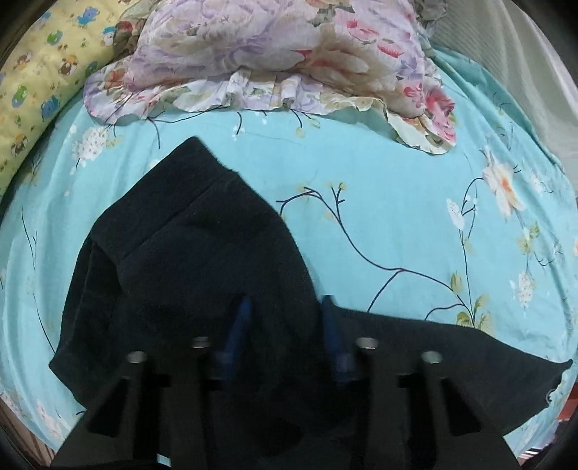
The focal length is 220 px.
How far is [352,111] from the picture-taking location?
0.18 meters

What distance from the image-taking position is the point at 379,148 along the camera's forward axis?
0.18 meters

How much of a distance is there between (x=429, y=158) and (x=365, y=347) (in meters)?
0.21

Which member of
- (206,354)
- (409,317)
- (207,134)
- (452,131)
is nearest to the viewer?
(206,354)

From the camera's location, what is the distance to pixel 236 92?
0.18 meters

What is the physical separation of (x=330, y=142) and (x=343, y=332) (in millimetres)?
157

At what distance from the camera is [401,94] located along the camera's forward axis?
0.585 feet

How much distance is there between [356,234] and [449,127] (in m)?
0.22

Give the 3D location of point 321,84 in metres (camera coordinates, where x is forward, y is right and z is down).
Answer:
(0.186, 0.039, -0.163)

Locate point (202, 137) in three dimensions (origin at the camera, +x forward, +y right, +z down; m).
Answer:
(0.174, -0.073, -0.094)

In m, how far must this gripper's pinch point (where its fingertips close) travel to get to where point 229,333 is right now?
0.05

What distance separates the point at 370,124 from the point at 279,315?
194mm

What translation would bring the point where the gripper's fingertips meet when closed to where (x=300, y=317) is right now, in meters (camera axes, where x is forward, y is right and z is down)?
(0.001, 0.011, 0.011)

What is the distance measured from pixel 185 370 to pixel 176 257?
0.08 m

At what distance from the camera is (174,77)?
0.17 m

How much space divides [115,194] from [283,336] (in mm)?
181

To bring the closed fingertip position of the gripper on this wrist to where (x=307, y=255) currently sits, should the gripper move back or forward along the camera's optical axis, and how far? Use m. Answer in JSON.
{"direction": "forward", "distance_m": 0.027}

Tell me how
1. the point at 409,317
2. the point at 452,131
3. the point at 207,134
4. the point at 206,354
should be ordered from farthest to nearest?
the point at 452,131 → the point at 207,134 → the point at 409,317 → the point at 206,354

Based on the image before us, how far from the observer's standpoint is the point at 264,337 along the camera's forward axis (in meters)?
0.13

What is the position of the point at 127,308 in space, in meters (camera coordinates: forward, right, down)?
(0.120, -0.107, 0.045)

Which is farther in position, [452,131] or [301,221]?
[452,131]

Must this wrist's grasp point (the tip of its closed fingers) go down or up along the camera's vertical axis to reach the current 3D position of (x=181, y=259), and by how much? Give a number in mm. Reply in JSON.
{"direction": "up", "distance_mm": 25}

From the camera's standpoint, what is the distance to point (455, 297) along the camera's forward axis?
156mm

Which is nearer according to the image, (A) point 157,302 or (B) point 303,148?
(A) point 157,302

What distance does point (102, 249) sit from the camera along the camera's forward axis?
0.12 metres

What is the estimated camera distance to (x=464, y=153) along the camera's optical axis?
0.20 m

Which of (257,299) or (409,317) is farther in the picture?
(409,317)
